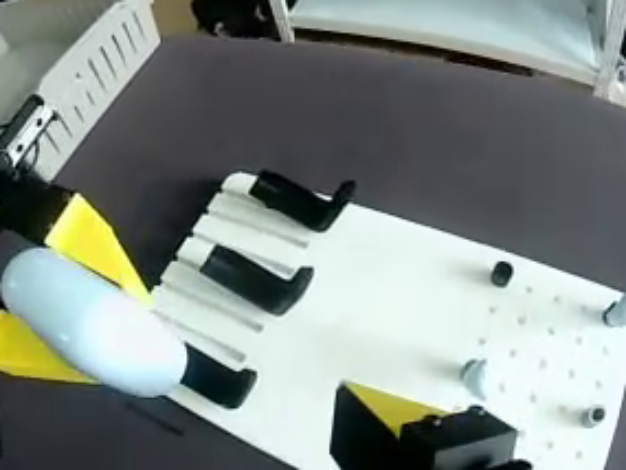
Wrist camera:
Tell which is farther away: the surface at (361, 38) or the surface at (216, 359).
surface at (361, 38)

hey which is further back, the surface at (299, 427) or the surface at (196, 262)
surface at (196, 262)

how far the surface at (299, 427) from the surface at (216, 359)
Measure in mm. No need to be exact.
63

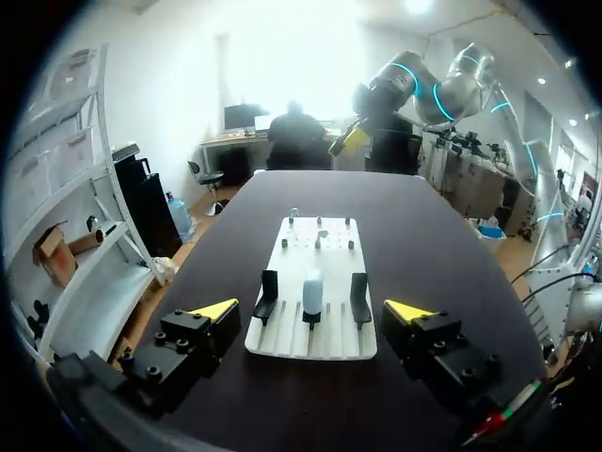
Tell which is farther away: the surface at (385, 170) or the surface at (142, 191).
surface at (385, 170)

how far the surface at (385, 170) from the surface at (302, 184)
Measure in mm. No need to be exact.
1161

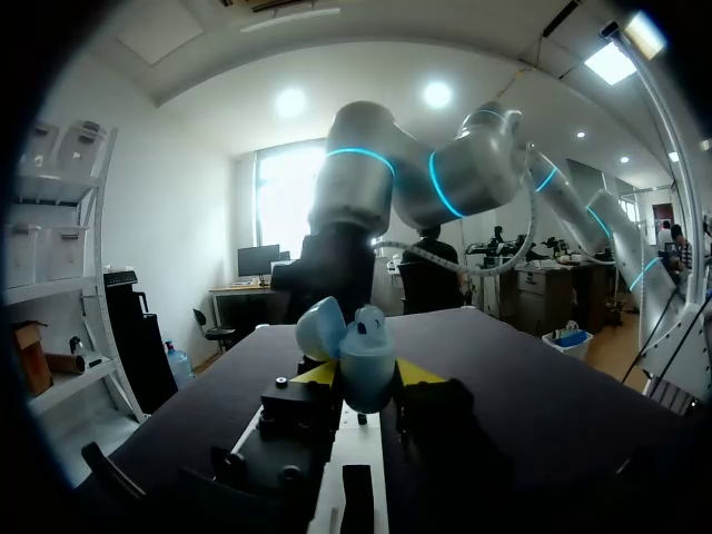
Tell which is farther away: the surface at (245, 106) or the surface at (369, 132).
surface at (245, 106)

how far the surface at (369, 132) from the surface at (245, 106)
Measure in mm. No need to be exact.
2379

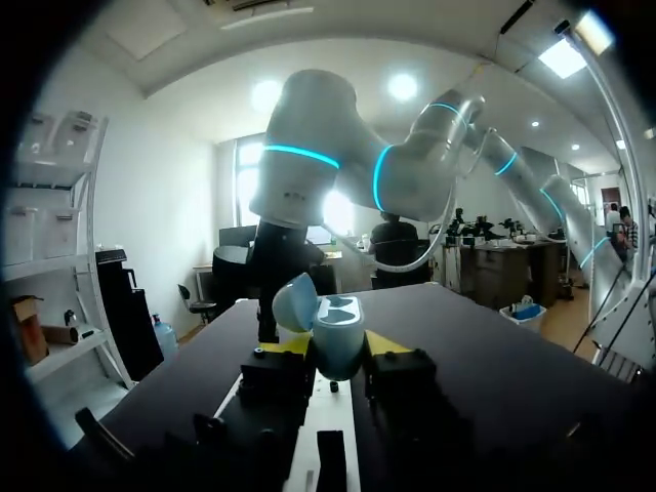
Tell which is farther away: the surface at (267, 193) or the surface at (201, 328).
surface at (201, 328)

how far the surface at (484, 296) from the surface at (256, 141)
Measure in mm. No need to be exact.
3302

